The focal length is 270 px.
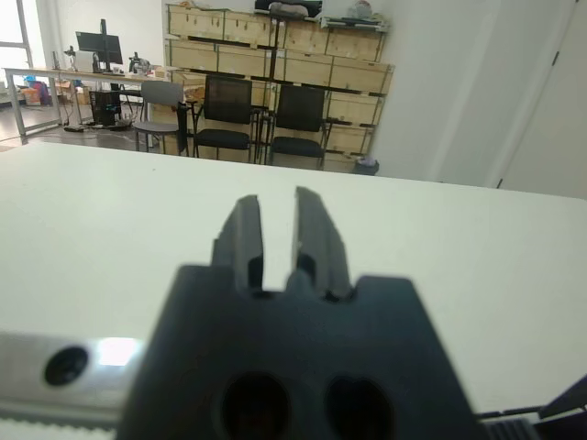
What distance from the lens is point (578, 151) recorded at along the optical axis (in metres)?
1.73

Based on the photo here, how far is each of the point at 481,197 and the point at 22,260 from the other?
2.580 feet

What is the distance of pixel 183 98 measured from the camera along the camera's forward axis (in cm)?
207.6

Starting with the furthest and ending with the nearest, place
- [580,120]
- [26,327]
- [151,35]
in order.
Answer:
[151,35], [580,120], [26,327]

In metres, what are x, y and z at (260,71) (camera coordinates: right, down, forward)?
(-0.153, -1.402, 2.519)

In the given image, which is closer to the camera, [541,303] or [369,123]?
[541,303]

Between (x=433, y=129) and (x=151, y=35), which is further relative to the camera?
(x=151, y=35)

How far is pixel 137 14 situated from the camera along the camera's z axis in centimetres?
301.7

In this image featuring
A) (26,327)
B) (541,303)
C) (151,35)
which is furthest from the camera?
(151,35)

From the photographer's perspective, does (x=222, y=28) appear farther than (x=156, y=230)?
Yes

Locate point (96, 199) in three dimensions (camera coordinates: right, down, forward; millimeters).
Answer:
(-260, -32, 389)

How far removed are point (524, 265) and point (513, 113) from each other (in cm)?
268.8

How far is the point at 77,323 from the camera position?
20.9 centimetres

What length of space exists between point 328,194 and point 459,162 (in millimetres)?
2616

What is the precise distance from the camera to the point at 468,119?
238.0 cm

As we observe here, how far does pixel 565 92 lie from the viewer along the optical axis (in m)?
1.88

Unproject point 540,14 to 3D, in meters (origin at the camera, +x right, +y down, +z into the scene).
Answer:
(2.033, -1.603, 1.954)

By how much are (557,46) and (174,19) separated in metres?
3.12

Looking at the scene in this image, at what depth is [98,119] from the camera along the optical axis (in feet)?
11.63

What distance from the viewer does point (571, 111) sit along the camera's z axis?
1808 mm

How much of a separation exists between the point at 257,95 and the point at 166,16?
3.286 ft

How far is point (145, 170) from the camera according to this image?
50.7cm

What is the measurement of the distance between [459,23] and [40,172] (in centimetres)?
298.9
